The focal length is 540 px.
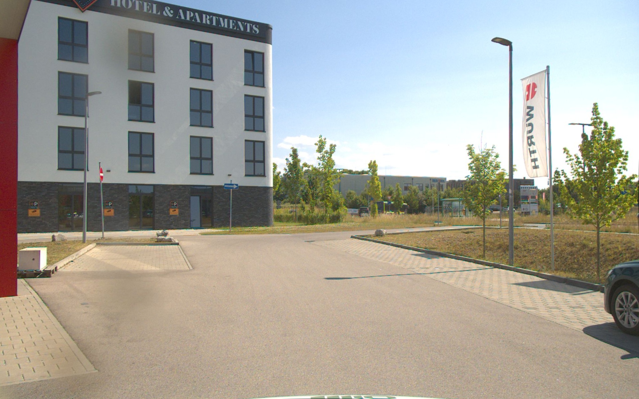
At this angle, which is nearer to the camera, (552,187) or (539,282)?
(539,282)

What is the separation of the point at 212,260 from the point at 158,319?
828cm

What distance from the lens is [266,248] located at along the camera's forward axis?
67.4 ft

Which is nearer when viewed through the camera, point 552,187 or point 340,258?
point 340,258

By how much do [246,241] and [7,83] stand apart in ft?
53.9

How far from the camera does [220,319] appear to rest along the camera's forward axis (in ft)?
23.7

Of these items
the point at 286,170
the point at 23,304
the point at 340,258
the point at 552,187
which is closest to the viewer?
the point at 23,304

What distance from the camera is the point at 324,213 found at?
143ft

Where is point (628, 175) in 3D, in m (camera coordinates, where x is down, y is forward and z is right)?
(-0.59, 15.93, 9.00)

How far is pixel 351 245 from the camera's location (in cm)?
2230

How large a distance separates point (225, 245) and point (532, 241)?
1382 cm

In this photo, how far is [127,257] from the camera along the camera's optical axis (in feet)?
53.8

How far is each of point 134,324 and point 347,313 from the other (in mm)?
2887

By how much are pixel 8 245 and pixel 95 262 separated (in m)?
6.21

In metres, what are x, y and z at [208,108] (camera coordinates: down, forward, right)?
(-5.93, 38.22, -8.24)

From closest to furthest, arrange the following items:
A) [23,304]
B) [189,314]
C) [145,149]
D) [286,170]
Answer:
[189,314] < [23,304] < [145,149] < [286,170]

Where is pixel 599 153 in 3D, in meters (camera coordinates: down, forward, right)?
(-1.30, 17.29, 8.83)

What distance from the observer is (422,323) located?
7102 mm

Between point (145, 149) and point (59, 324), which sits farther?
point (145, 149)

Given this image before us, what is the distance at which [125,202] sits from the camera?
3443 centimetres

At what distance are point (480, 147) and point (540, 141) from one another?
3280 mm

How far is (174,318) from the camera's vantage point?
7.16 m

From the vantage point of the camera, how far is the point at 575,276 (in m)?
12.5
